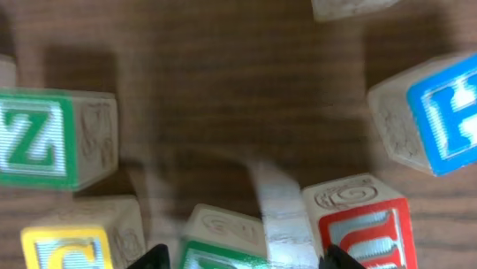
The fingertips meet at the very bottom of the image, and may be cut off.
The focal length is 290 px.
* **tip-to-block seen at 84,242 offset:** 5.3 cm to the left, 0.5 cm up, 0.3 cm forward
